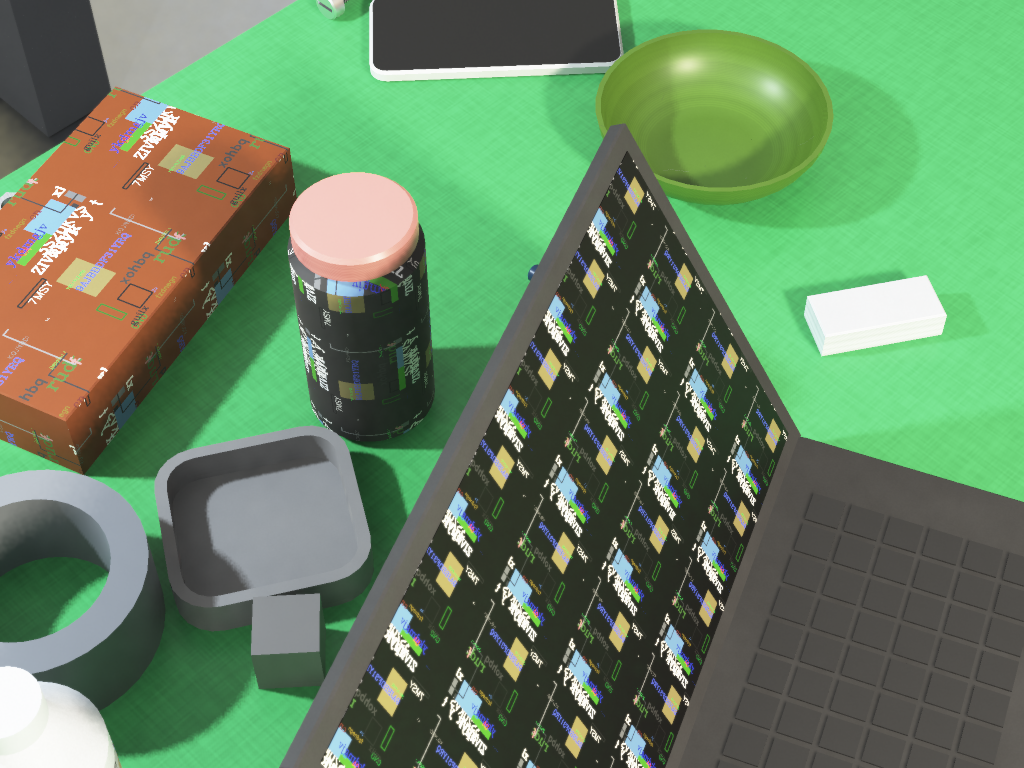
measured depth of the jar at [362, 305] = 82.0 centimeters.
extra depth of the bowl at [718, 113] over point [715, 323] = 21.9 centimeters.
the box at [123, 264] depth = 92.3 centimeters.
the cube at [288, 641] z-depth = 80.0 centimeters.
depth to point [391, 350] = 85.0 centimeters.
